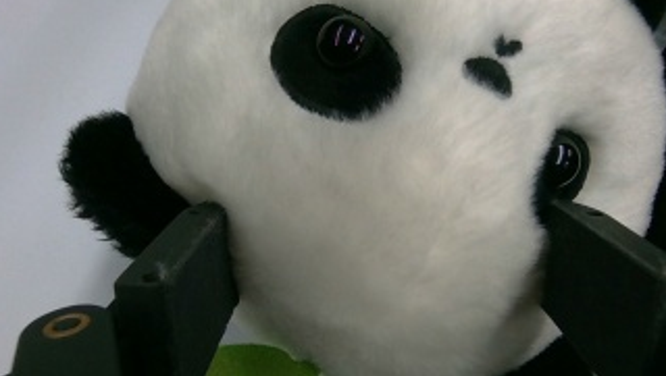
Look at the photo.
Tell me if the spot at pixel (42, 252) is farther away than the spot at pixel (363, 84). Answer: Yes.
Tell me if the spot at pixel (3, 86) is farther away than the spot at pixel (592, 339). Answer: Yes.
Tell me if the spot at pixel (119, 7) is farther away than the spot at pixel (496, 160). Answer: Yes.
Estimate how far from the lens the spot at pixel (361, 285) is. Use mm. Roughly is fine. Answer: Somewhere near 87 mm.
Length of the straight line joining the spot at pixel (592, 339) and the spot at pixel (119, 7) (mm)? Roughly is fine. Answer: approx 239 mm
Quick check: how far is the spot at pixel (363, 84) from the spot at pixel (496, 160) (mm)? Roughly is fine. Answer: I'd say 32 mm.
